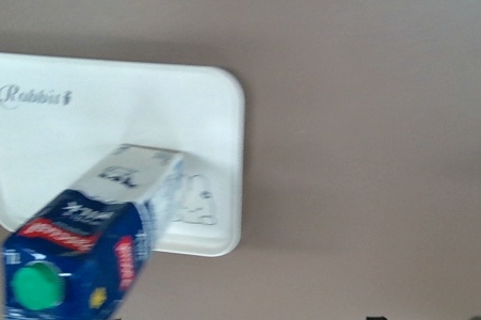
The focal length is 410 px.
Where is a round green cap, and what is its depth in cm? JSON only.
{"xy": [37, 285], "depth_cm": 27.4}
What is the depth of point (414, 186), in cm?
43.7
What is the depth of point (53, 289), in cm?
27.3
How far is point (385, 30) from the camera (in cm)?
38.2
